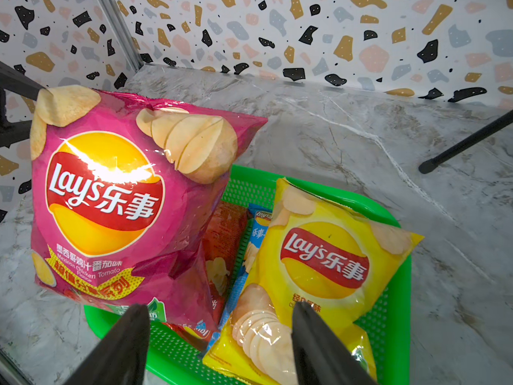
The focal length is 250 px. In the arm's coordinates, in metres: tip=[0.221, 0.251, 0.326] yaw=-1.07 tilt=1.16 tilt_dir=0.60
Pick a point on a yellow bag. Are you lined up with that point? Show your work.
Yellow bag: at (322, 258)
Going straight down, the gripper lands at: (264, 359)
Gap right in the picture: about 0.066 m
Gap up in the picture: about 0.075 m
Picture right, in the arm's axes = (cos(yaw), sin(yaw)) = (cos(-1.07), sin(-1.07)) = (0.480, -0.877)
Picture up, in the arm's axes = (-sin(yaw), cos(yaw)) = (0.877, 0.480)
Move = gap right * picture right + gap up * picture up = 0.066 * (0.480, -0.877) + 0.075 * (0.877, 0.480) = (0.097, -0.022) m
Goal = tip + move = (0.221, 0.251) + (0.097, -0.022) = (0.318, 0.229) m
Distance to move = sqrt(0.097^2 + (-0.022)^2) = 0.099 m
Lined up (within 0.02 m)? 0.099 >= 0.02, so no
